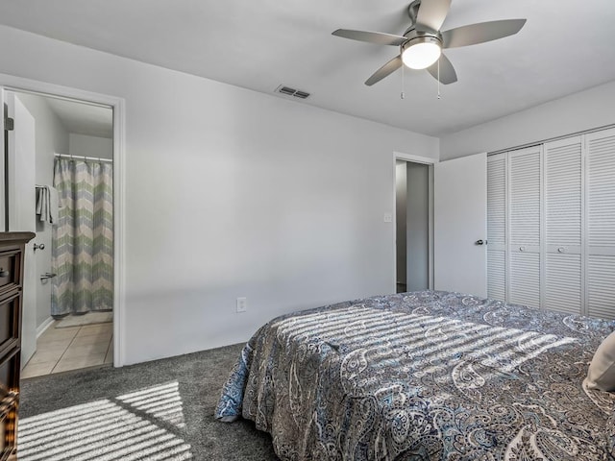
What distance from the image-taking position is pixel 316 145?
324cm

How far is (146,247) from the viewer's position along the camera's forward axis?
94.7 inches

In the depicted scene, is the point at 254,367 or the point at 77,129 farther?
the point at 77,129

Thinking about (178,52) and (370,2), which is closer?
(370,2)

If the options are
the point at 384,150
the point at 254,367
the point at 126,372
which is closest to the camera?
the point at 254,367

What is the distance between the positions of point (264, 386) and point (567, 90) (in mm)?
3684

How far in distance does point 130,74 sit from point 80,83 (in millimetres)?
347

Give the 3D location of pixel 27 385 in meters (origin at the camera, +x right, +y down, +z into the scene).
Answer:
(-1.87, 1.04, 2.00)

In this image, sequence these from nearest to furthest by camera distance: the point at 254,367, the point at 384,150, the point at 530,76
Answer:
the point at 254,367 → the point at 530,76 → the point at 384,150

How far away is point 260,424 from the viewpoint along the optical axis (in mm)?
1424

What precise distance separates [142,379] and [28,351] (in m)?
1.15

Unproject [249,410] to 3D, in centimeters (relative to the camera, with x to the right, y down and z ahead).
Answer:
(-29, 91, 151)

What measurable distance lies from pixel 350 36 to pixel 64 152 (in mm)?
4363

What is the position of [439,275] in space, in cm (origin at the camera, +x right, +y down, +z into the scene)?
(179, 60, 405)

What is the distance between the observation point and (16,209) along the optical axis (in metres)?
2.19

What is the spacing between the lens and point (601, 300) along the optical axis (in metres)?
2.78

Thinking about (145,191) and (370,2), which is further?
(145,191)

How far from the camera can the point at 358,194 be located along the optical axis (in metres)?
3.53

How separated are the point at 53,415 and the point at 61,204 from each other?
3099 millimetres

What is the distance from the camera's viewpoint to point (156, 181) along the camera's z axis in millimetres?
2441

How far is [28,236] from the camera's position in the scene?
1.07 m

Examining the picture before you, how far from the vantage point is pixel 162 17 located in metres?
1.89

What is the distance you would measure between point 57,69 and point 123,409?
2.31 m
